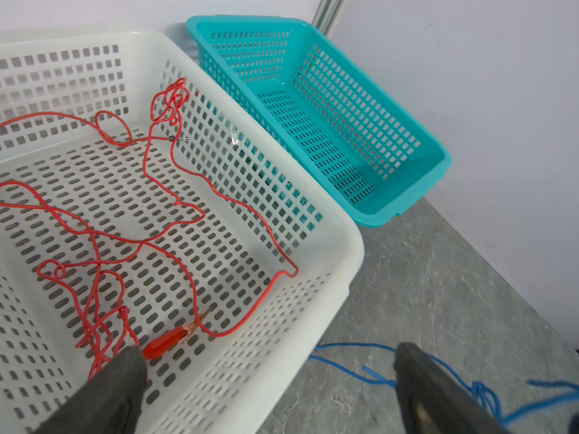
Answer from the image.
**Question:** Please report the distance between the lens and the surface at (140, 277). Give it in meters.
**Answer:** Looks like 0.270 meters.

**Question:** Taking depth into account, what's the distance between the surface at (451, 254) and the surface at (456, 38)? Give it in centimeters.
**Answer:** Roughly 32.9 centimeters in a straight line.

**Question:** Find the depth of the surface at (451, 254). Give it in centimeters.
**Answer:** Approximately 49.2 centimeters.

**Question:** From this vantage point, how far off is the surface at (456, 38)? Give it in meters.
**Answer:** About 0.481 meters.

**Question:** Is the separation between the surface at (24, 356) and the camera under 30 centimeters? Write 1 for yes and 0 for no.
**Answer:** 1

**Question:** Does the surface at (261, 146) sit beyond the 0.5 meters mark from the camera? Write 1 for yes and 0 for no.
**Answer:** 0

